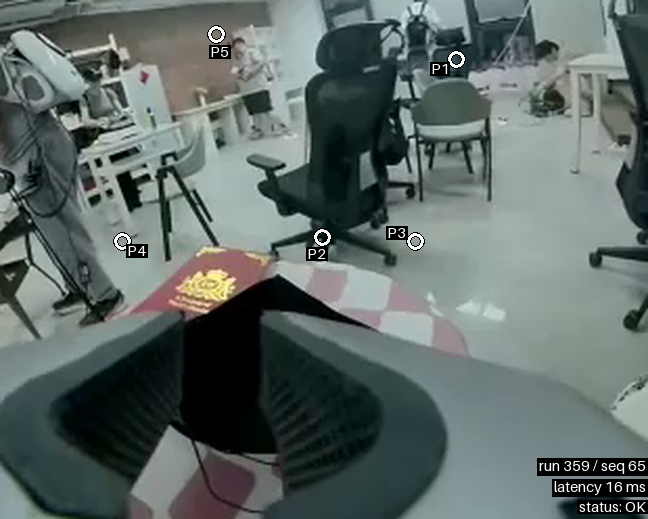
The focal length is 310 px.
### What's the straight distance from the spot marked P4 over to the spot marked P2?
roughly 1.70 meters

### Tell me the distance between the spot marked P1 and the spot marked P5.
roughly 3.77 meters

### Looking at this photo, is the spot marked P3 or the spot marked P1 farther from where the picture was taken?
the spot marked P1

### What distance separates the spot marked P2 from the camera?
roughly 1.68 meters

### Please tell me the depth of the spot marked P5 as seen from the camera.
roughly 4.03 meters

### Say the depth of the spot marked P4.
roughly 2.24 meters

